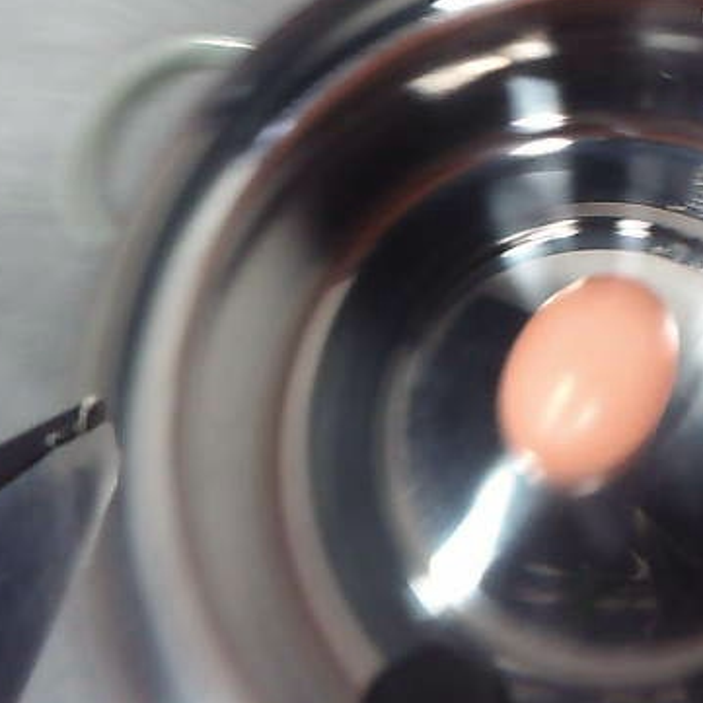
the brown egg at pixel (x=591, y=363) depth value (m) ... 0.223
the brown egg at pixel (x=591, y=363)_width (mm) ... 55
